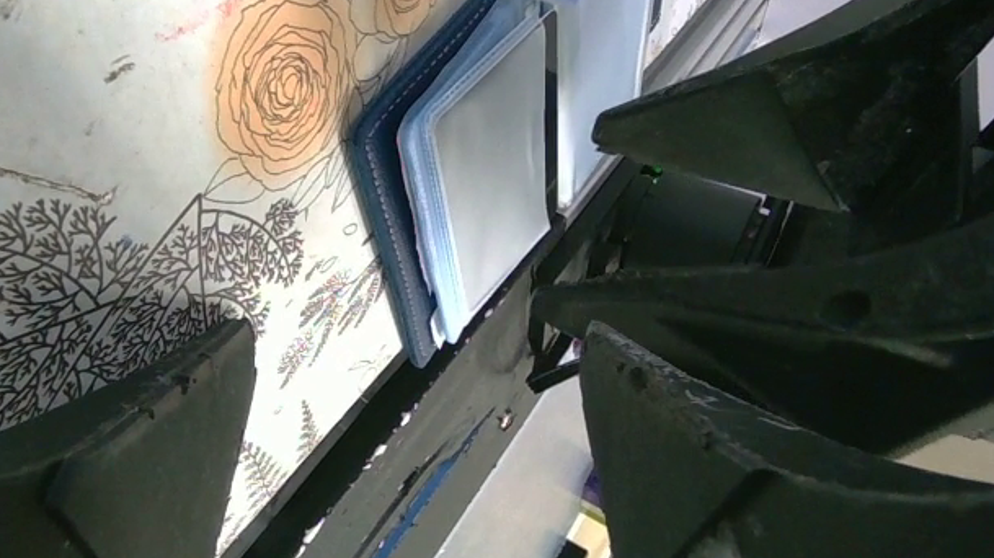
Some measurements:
Question: What is the remaining forward travel for the fingers to reach the card holder @ (x=372, y=154)? Roughly is fine.
Answer: 4 centimeters

